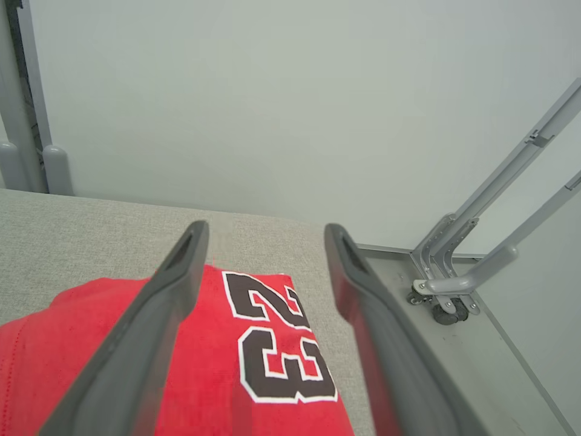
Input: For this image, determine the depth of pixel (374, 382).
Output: 0.067 m
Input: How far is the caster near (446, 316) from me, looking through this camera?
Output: 0.772 m
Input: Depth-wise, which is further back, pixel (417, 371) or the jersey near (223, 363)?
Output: the jersey near (223, 363)
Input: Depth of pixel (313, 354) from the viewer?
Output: 0.209 m
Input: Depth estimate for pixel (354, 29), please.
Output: 0.500 m
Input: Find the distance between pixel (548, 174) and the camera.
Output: 0.829 m
